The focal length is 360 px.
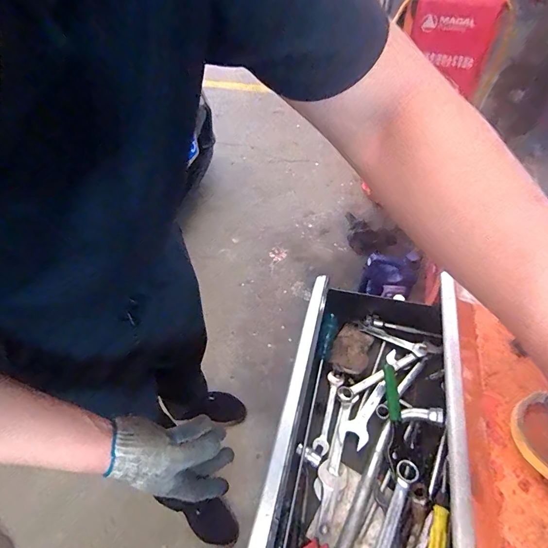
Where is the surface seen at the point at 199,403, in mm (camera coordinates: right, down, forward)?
(-256, 448, 1237)

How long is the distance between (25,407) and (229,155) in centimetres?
256.4

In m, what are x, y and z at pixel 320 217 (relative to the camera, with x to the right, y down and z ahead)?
(0.290, -0.354, 2.234)

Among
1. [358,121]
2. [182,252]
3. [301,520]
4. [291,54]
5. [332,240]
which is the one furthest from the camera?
[332,240]

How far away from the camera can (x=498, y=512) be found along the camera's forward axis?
0.32 metres

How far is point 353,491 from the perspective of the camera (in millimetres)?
534

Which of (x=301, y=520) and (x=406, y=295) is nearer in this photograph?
(x=301, y=520)

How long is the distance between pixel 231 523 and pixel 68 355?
894 millimetres

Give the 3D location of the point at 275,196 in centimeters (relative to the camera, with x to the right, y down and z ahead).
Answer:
(0.8, -52.8, 243.3)

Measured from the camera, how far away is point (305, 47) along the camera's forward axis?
25.8cm

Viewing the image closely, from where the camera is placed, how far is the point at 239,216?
7.508ft

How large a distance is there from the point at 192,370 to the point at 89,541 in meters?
0.59

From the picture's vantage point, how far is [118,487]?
1.23m

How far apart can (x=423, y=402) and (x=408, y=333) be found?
13.6 centimetres

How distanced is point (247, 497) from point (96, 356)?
35.09 inches

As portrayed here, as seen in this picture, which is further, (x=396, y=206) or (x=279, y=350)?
(x=279, y=350)

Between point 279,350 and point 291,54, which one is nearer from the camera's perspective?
point 291,54

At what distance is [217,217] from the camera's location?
7.467ft

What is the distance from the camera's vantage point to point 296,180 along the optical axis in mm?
2530

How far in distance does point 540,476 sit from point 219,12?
1.538ft

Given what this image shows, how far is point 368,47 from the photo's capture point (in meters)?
0.26

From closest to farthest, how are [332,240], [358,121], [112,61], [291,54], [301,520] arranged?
[112,61] < [291,54] < [358,121] < [301,520] < [332,240]

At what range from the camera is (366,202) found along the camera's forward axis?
227.0 cm
